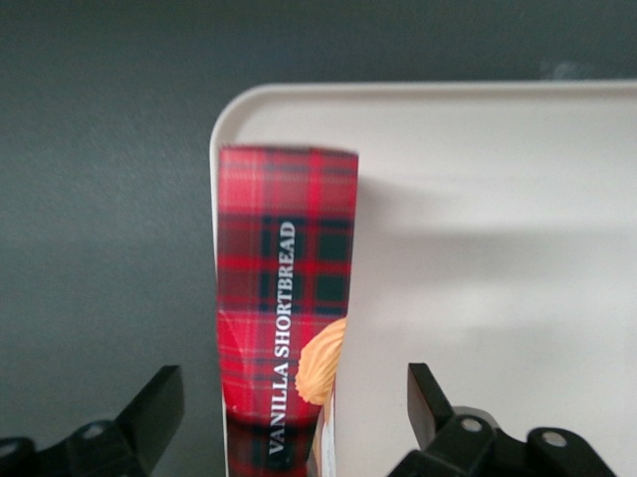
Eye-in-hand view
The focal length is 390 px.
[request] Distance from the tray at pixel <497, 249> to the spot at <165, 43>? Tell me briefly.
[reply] I get 8.7 inches.
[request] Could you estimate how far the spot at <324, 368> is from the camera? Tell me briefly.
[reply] 5.4 inches.
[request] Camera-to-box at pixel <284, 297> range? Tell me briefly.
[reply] That's 5.3 inches.
